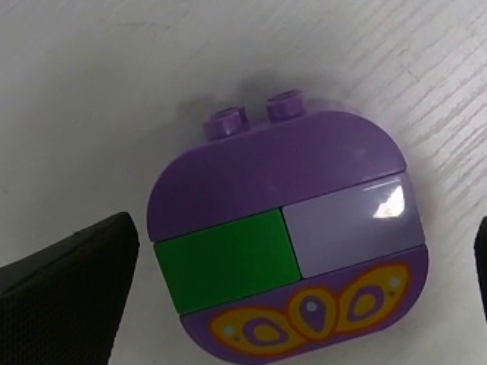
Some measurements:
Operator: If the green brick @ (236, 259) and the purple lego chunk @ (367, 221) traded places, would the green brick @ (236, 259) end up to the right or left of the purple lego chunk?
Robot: right
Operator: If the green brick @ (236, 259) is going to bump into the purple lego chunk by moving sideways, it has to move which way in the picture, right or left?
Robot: right
